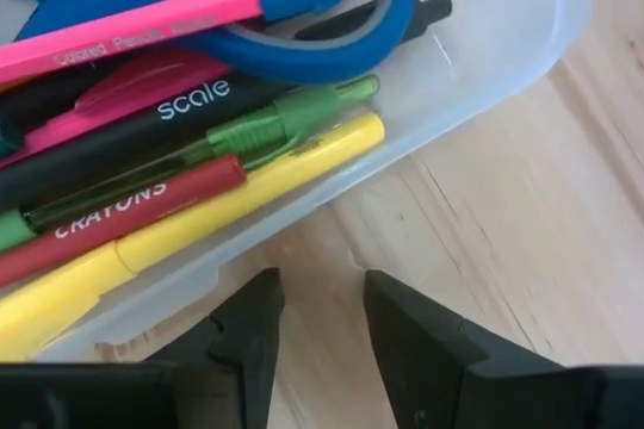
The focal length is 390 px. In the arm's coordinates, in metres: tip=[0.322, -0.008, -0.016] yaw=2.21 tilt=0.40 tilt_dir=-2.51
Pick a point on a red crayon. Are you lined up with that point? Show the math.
Red crayon: at (191, 188)
Where the gripper would land: (322, 282)
Gap right in the image ≈ -0.033 m
Gap up in the image ≈ 0.024 m
Image right, in the arm's axes = (cos(yaw), sin(yaw)) = (cos(2.21), sin(2.21)) = (-0.597, 0.803)
Image up, in the arm's axes = (-sin(yaw), cos(yaw)) = (-0.803, -0.597)
Move = gap right × image right + gap up × image up = -0.033 × (-0.597, 0.803) + 0.024 × (-0.803, -0.597) = (0.000, -0.041) m
Target = tip + move = (0.322, -0.008) + (0.000, -0.041) = (0.322, -0.049) m
Distance to move = √(0.000² + (-0.041)²) = 0.041 m
Lined up (within 0.02 m)? 0.041 ≥ 0.02, so no
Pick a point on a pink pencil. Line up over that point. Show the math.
Pink pencil: at (172, 18)
Where the gripper would land: (322, 282)
Gap right in the image ≈ -0.032 m
Gap up in the image ≈ 0.055 m
Image right, in the arm's axes = (cos(yaw), sin(yaw)) = (cos(2.21), sin(2.21)) = (-0.597, 0.803)
Image up, in the arm's axes = (-sin(yaw), cos(yaw)) = (-0.803, -0.597)
Move = gap right × image right + gap up × image up = -0.032 × (-0.597, 0.803) + 0.055 × (-0.803, -0.597) = (-0.025, -0.059) m
Target = tip + move = (0.322, -0.008) + (-0.025, -0.059) = (0.297, -0.067) m
Distance to move = √((-0.025)² + (-0.059)²) = 0.064 m
Already lined up (within 0.02 m)? 0.064 ≥ 0.02, so no
